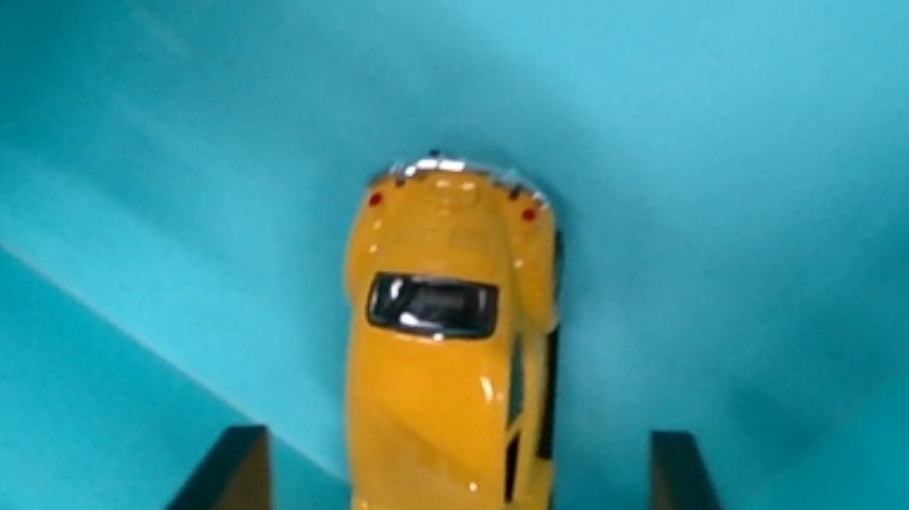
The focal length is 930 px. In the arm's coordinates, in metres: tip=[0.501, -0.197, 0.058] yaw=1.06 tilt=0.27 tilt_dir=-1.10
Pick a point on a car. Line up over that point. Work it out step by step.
Car: at (452, 375)
Spot straight below the gripper: (495, 372)
Offset right in the image ≈ -0.010 m
Offset up in the image ≈ -0.001 m
Image right, in the arm's axes = (cos(yaw), sin(yaw)) = (cos(1.06), sin(1.06)) = (0.489, 0.872)
Image up, in the arm's axes = (-sin(yaw), cos(yaw)) = (-0.872, 0.489)
Move = offset right × image right + offset up × image up = -0.010 × (0.489, 0.872) + (-0.001) × (-0.872, 0.489) = (-0.004, -0.009) m
New position = tip + move = (0.501, -0.197) + (-0.004, -0.009) = (0.497, -0.206) m
Distance to move = √((-0.004)² + (-0.009)²) = 0.010 m
Lined up to begin with (within 0.02 m)? 0.010 < 0.02, so yes
